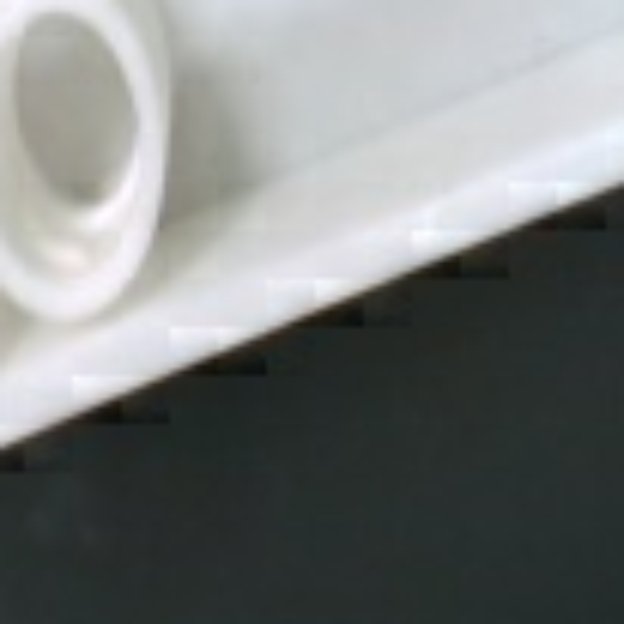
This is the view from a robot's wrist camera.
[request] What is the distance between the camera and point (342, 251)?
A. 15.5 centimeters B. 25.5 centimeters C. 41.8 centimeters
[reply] A. 15.5 centimeters
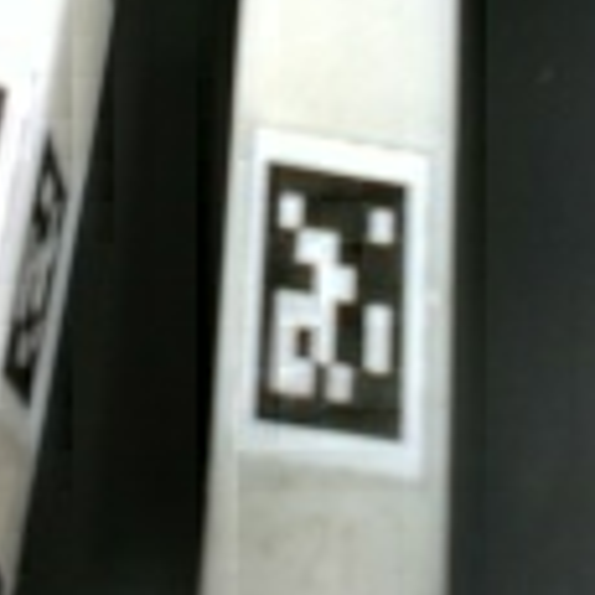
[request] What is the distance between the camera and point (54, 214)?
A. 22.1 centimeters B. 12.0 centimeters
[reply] B. 12.0 centimeters
